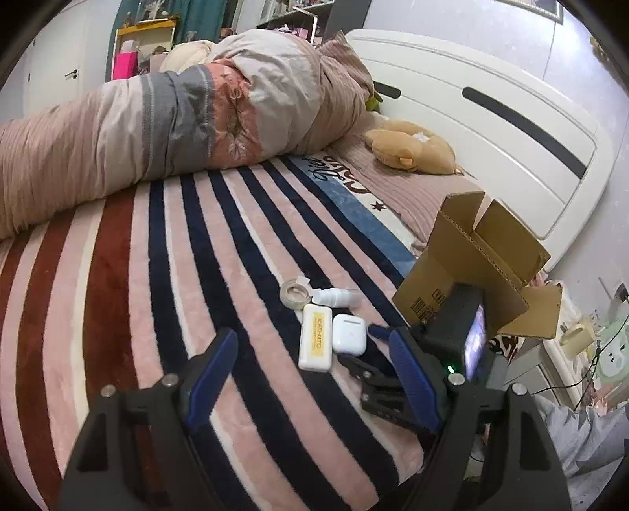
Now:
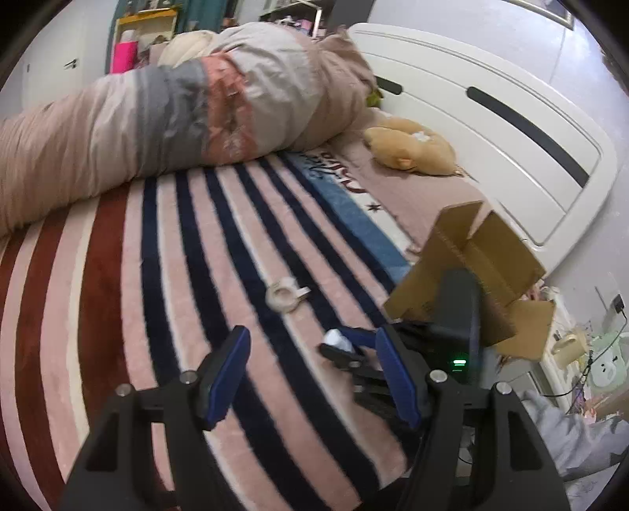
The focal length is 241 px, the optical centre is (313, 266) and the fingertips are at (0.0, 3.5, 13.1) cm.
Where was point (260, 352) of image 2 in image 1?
[271, 345]
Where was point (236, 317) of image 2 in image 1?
[248, 311]
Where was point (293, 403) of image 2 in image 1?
[307, 396]
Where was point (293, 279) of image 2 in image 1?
[306, 277]
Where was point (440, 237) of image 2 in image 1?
[446, 220]
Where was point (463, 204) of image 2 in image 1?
[466, 193]
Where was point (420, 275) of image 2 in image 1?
[427, 263]
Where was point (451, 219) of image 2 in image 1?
[455, 206]
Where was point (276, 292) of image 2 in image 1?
[289, 289]
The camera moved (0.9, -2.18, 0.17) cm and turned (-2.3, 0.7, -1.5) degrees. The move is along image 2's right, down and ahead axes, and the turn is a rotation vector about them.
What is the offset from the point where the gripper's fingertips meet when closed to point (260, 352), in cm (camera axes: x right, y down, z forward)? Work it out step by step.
Same point in image 1: (271, 345)
Lens distortion: too large to triangulate
Depth by eye: about 25.8 cm
Right of the camera: about -6.1 cm
Down from the camera: about 9.9 cm
Offset = (right, down, depth) - fingertips = (-6.1, 9.9, 25.8) - (0.0, 3.5, 13.1) = (-6.1, 6.4, 12.7) cm
Would closing now pinch that exact spot? no
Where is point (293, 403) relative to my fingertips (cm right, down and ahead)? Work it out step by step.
Same point in image 1: (307, 396)
Lens distortion: too large to triangulate
Depth by eye: about 22.8 cm
Right of the camera: about -2.2 cm
Down from the camera: about 14.8 cm
Offset = (right, down, depth) - fingertips = (-2.2, 14.8, 22.8) - (0.0, 3.5, 13.1) = (-2.2, 11.3, 9.7) cm
Would closing now pinch that exact spot? no
